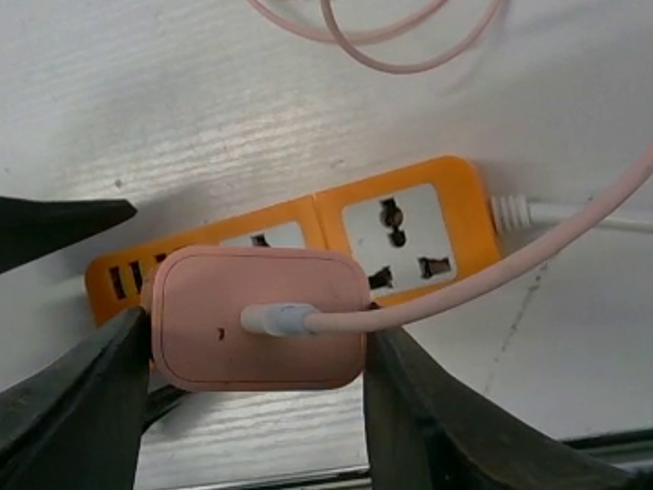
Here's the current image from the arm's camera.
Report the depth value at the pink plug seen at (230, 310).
13.7 centimeters
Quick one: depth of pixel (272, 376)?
13.8 centimeters
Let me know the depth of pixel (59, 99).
31.3 centimeters
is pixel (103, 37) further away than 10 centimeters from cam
yes
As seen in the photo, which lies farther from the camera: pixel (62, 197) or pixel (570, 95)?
pixel (62, 197)
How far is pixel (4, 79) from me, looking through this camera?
32.0 centimeters
